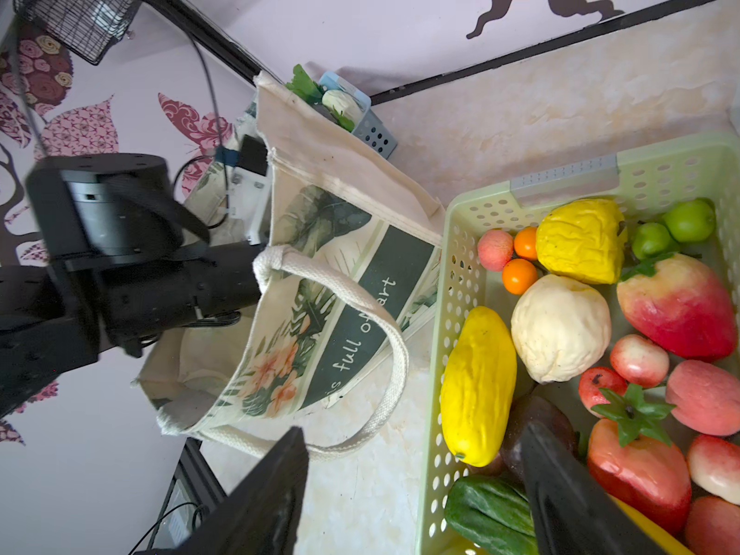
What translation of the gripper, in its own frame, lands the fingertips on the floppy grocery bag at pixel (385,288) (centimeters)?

left 2.3, then down 6.5, then forward 19.2

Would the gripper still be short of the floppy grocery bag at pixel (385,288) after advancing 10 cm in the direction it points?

Yes.

